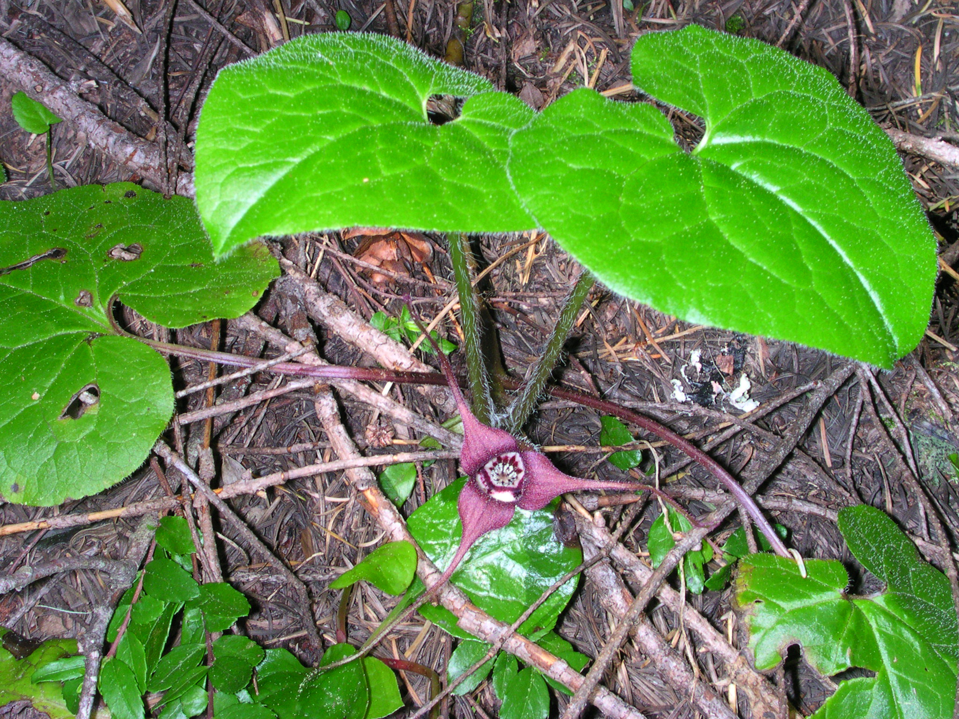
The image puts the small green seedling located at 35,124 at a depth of 163 millimetres.
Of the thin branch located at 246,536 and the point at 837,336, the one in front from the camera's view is the point at 837,336.
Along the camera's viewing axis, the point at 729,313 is 84 millimetres out.
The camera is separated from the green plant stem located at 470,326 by 132 millimetres.
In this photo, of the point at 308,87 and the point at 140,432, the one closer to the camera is the point at 308,87.
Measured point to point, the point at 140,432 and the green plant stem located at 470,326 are 65 millimetres apart.
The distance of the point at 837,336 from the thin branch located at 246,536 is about 114 millimetres.
